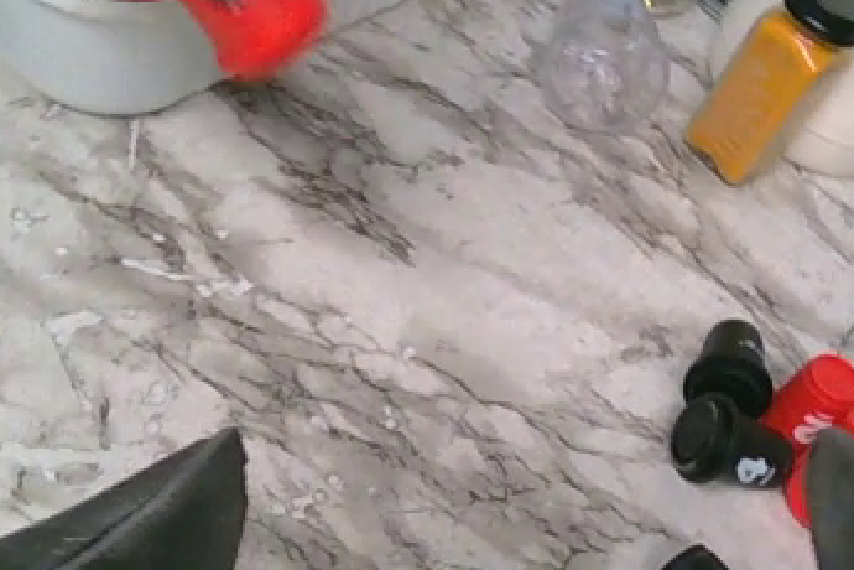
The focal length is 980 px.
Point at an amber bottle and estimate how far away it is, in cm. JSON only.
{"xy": [771, 80], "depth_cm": 47.2}
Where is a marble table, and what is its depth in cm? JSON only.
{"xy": [362, 340], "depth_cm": 37.4}
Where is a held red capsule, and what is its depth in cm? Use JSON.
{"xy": [283, 13], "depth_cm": 25.0}
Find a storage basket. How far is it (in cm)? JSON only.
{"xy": [65, 43], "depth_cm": 34.5}
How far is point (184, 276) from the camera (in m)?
0.360
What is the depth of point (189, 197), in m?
0.383
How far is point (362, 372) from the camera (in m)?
0.366
